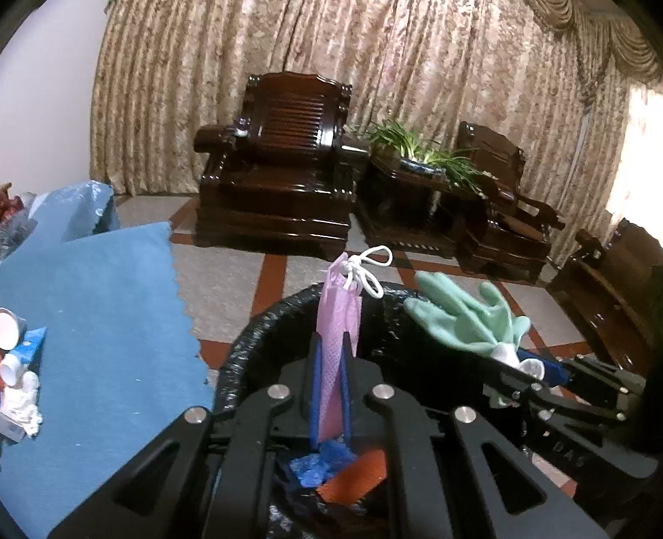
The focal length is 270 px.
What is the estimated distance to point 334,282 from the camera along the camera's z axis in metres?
0.133

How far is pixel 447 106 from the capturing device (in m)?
1.652

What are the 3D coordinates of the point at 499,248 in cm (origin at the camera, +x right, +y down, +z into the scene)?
(110.3, -14.4, 150.4)

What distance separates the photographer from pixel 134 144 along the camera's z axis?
157.7 centimetres

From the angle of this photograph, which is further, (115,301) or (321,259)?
(321,259)

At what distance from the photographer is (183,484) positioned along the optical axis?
3.8 cm

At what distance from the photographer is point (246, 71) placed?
144.2 cm

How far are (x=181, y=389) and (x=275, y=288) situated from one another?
940 millimetres

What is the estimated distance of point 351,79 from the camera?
5.113ft

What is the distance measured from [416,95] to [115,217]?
202.3 centimetres

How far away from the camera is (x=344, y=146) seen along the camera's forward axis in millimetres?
1105

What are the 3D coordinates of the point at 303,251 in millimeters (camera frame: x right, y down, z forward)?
(-148, -98, 1431)

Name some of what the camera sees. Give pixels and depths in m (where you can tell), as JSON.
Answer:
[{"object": "green glove", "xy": [466, 317], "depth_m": 0.180}, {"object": "small white cup", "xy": [4, 328]}, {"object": "pink pouch", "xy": [338, 339], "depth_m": 0.117}, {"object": "curtain", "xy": [414, 70], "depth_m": 1.494}, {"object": "plant", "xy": [418, 152], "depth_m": 1.477}]

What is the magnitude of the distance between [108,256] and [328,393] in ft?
1.464

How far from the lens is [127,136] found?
59.91 inches

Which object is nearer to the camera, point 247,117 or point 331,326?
point 331,326

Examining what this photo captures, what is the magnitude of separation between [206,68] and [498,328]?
7.400ft

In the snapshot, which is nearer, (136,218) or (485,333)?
(485,333)
